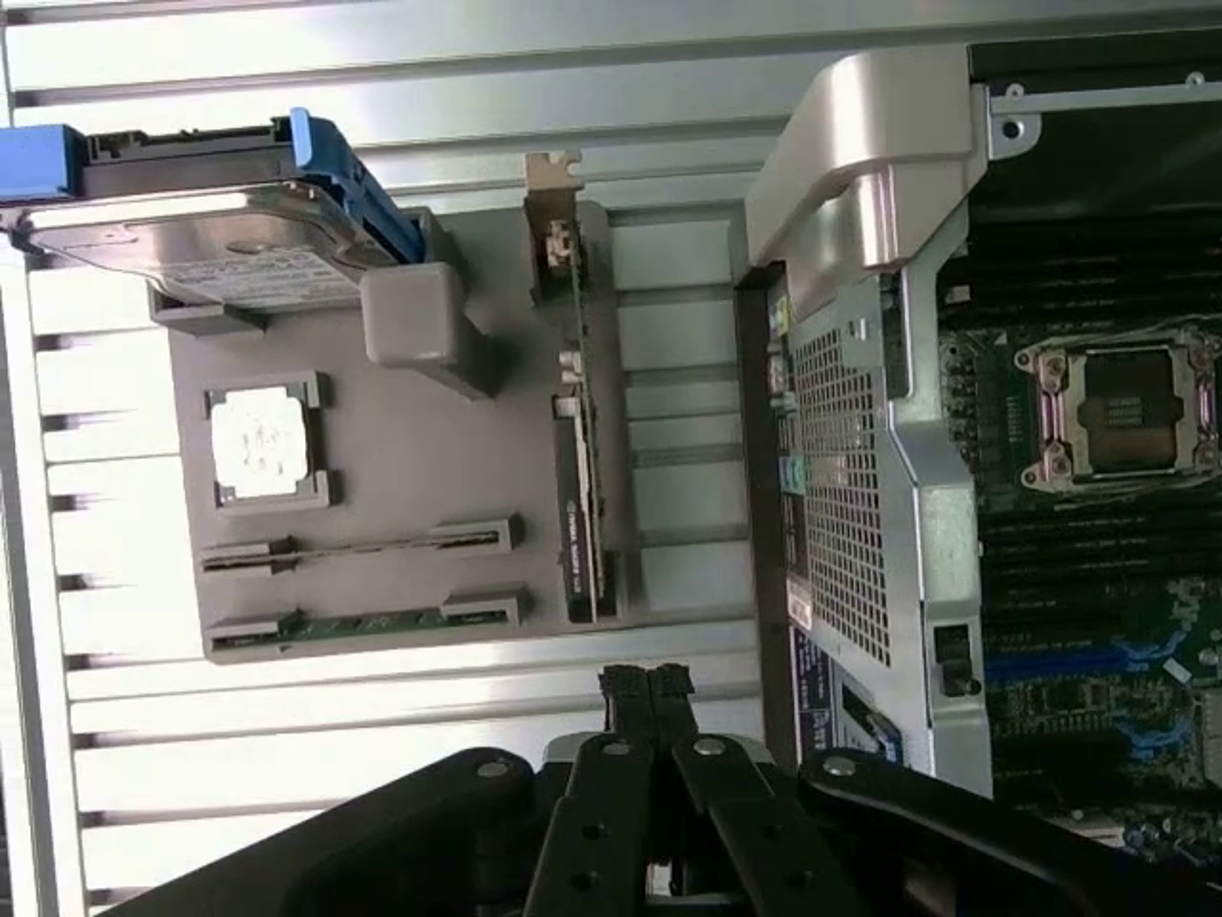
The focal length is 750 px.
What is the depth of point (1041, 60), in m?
0.203
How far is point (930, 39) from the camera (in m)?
0.371
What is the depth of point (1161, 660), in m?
0.358
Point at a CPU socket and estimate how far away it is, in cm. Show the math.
Location: (1127, 405)
Opposite edges: (1117, 337), (1125, 485)
Span in the image = sqrt((1125 - 1117)^2 + (485 - 337)^2) = 148 px
Physical span: about 7.1 cm
Distance from the camera = focal length * physical span / span in the image = 750 * 7.1 / 148 = 36.0 cm
